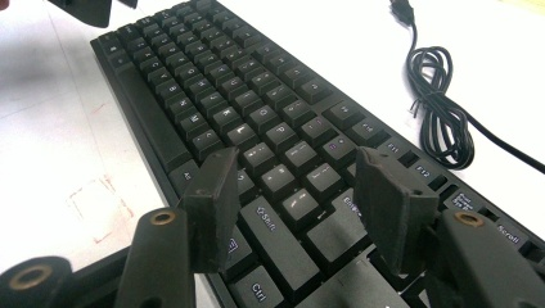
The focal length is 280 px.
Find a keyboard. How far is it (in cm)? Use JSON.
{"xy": [216, 91], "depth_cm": 20.1}
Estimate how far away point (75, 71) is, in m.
0.255
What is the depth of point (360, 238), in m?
0.124
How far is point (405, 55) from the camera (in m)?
0.237
